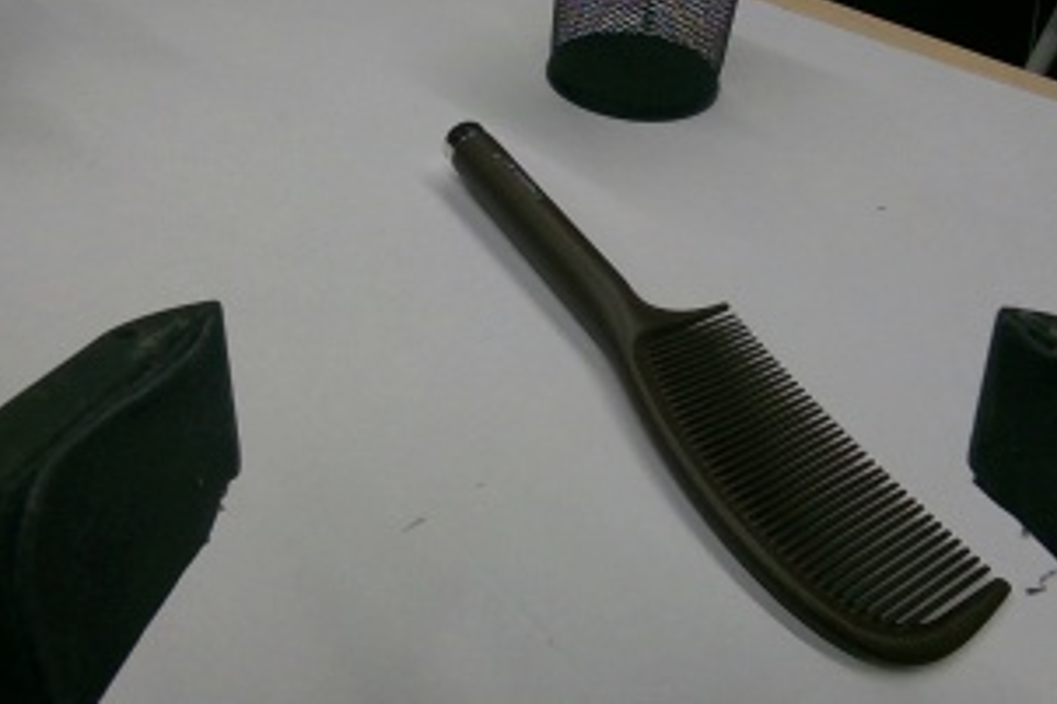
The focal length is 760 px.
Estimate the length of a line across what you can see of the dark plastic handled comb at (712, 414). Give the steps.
Actual size ≈ 20.6 cm
Edge pixels: (453, 162), (955, 651)
Size in pixels = √((955 - 453)² + (651 - 162)²) = 701 px
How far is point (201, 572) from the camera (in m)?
0.170
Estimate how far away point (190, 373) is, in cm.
7.5
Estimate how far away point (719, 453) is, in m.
0.194
